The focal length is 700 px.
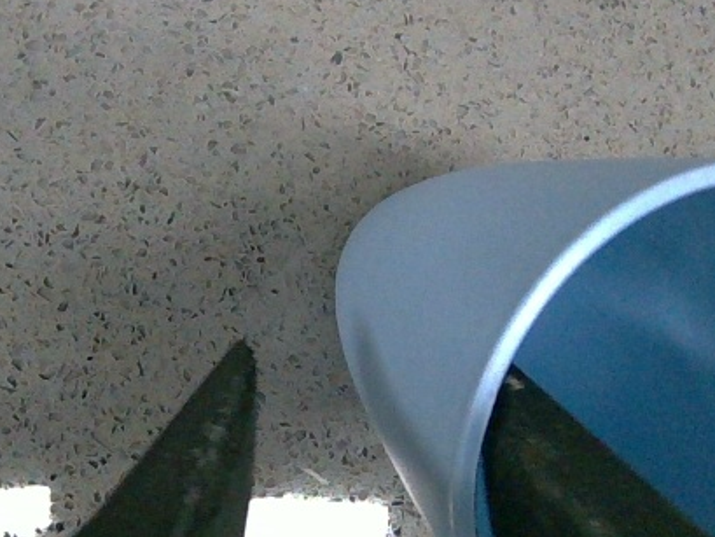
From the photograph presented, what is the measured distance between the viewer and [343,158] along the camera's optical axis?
0.195 m

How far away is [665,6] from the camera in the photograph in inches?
9.33

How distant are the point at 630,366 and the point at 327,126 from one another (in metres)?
0.098

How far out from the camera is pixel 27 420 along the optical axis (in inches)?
6.41

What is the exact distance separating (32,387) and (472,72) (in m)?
0.151

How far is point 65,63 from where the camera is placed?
17.4 cm

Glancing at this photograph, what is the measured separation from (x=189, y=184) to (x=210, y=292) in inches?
1.15

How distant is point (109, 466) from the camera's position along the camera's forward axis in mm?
168

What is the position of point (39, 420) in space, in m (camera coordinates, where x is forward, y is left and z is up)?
(0.164, 0.077, -0.037)

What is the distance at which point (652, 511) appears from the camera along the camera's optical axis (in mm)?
72

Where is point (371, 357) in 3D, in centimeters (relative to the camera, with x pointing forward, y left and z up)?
(12.3, -0.2, -1.5)

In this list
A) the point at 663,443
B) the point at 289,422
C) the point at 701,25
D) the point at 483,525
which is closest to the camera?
the point at 483,525

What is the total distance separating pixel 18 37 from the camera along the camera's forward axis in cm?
17.1

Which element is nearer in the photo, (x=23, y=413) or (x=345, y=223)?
(x=23, y=413)

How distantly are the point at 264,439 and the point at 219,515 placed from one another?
4.15 inches

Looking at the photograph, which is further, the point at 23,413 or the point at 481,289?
the point at 23,413

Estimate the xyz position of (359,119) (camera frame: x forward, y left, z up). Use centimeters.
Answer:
(19.8, 0.0, 4.2)

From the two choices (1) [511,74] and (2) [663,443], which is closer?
(2) [663,443]

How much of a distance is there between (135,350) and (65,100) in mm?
67

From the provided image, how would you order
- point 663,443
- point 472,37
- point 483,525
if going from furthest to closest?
point 472,37 → point 663,443 → point 483,525

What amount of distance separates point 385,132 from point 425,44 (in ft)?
0.101

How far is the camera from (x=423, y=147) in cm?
20.4

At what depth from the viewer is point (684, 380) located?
0.476 ft
